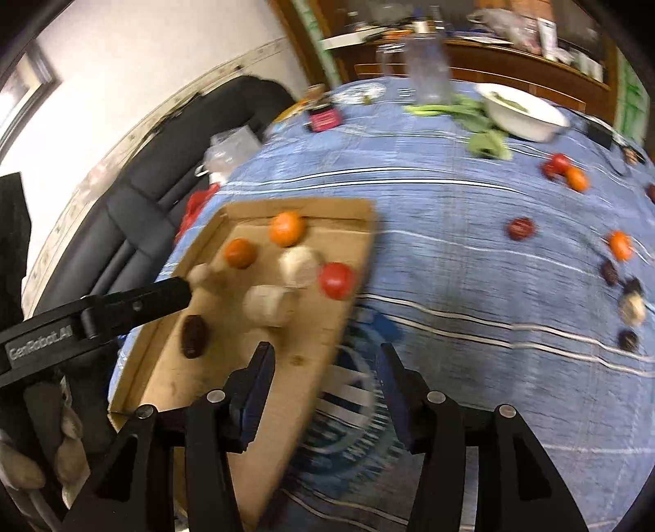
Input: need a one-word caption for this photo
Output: Sorting
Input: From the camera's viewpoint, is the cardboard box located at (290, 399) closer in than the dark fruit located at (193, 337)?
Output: yep
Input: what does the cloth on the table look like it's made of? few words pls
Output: blue denim-like fabric
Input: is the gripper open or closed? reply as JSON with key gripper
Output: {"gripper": "open"}
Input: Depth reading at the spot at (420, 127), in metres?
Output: about 0.316m
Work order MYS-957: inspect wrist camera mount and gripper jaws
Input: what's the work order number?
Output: The work order number is MYS-957.
